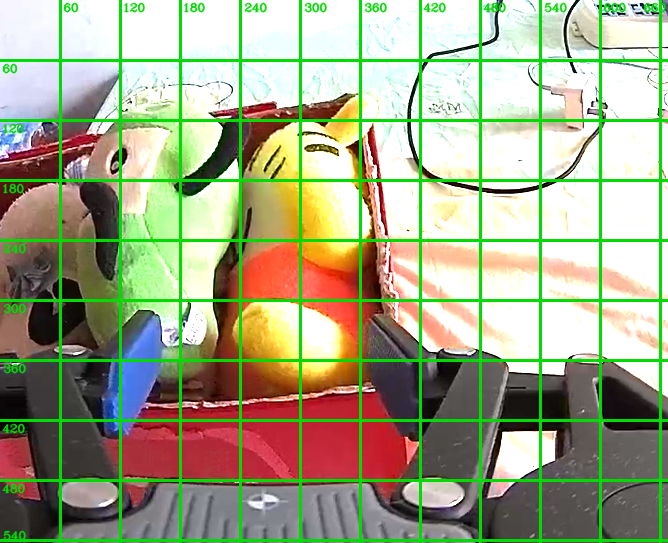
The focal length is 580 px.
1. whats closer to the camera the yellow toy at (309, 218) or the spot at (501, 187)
the yellow toy at (309, 218)
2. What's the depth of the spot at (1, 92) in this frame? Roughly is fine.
724 millimeters
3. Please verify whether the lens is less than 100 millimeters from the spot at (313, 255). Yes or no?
no
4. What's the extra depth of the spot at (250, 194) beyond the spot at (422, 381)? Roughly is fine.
184 millimeters
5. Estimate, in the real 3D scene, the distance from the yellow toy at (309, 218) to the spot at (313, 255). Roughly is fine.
16 millimeters
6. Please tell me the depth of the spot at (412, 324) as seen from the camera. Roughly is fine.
369 millimeters
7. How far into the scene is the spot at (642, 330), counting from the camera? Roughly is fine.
330 millimeters
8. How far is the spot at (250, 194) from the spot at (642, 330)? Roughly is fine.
251 millimeters
